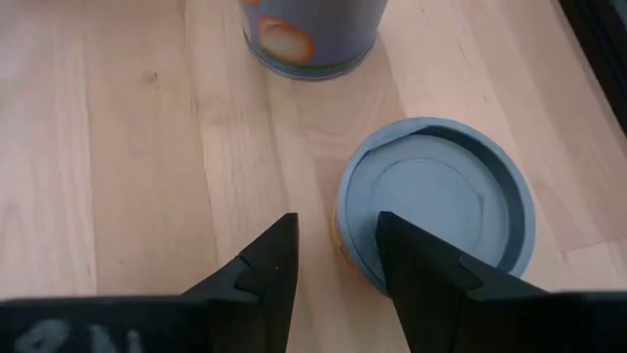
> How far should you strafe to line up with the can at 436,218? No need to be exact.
right: 0.03 meters
